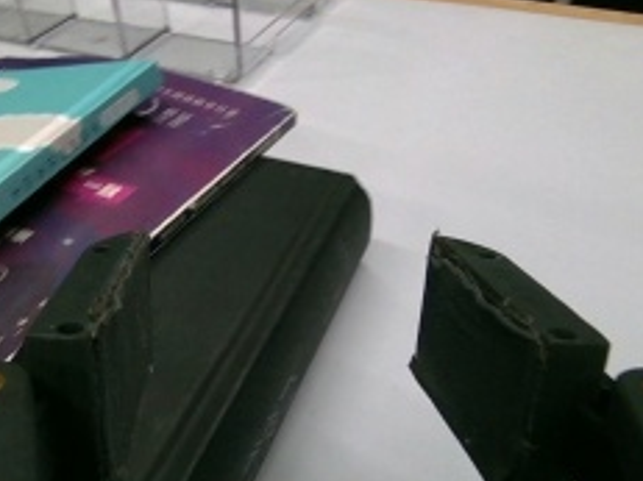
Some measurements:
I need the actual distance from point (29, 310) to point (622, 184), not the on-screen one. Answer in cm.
24.2 cm
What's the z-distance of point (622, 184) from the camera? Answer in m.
0.276 m
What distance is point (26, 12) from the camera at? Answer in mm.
414 mm
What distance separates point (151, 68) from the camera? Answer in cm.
21.4 cm
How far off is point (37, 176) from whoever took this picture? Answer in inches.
6.8 in
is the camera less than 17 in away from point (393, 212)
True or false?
True
